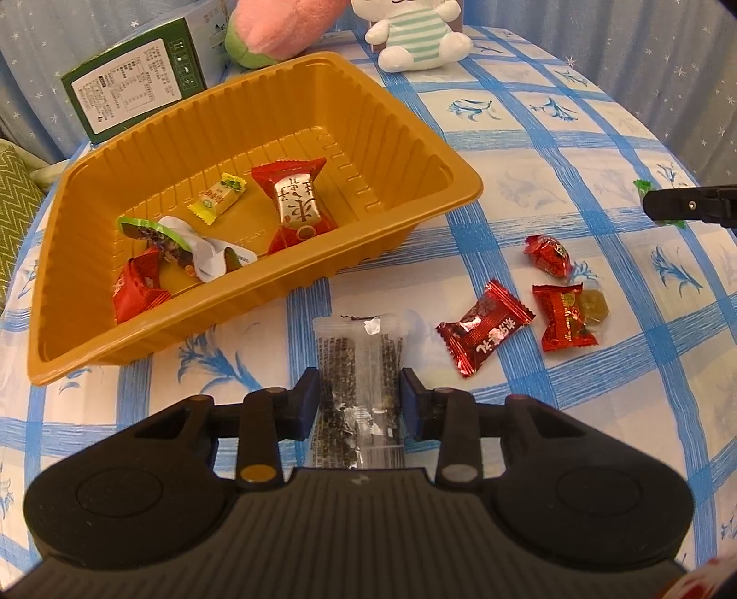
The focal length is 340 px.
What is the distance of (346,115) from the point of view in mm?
248

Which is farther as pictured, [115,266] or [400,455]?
[115,266]

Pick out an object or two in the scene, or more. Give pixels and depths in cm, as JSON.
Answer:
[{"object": "green box", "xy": [132, 86], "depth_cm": 30.9}, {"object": "orange plastic tray", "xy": [207, 97], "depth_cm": 23.3}, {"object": "pink plush", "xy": [276, 27], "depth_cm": 32.0}]

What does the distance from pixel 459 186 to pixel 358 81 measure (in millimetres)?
128

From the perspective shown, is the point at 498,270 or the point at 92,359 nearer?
the point at 92,359

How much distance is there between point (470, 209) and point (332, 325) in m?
0.141

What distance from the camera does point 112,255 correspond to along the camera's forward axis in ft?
0.766

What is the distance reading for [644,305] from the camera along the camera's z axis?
0.184 metres

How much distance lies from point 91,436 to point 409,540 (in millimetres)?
226

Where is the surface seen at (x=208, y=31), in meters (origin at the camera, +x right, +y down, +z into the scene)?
(-0.209, -0.360, 0.338)

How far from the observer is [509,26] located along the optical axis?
1.664ft

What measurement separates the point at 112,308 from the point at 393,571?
25.6cm

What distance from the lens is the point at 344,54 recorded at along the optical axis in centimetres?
41.3

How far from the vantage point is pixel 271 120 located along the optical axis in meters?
0.270

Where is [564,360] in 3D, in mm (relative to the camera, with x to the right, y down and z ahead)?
(120, 40, 174)

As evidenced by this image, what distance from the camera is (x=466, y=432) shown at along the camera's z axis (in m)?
0.077

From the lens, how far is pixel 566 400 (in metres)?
0.161

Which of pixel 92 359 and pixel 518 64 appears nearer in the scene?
pixel 92 359
